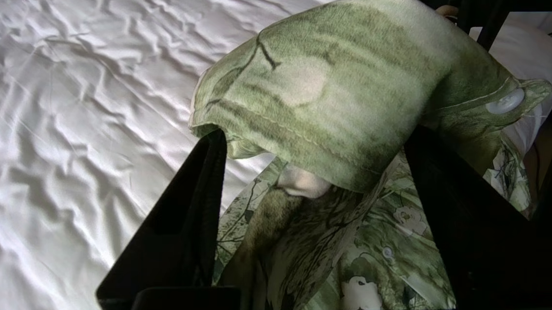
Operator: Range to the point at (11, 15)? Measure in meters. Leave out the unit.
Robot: 0.550
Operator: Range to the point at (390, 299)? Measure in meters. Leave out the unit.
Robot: 0.352
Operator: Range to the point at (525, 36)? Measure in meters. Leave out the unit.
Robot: 0.531
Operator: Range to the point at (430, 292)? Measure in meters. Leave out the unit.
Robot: 0.360
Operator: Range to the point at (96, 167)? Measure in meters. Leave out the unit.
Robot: 0.418
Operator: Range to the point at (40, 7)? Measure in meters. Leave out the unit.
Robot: 0.554
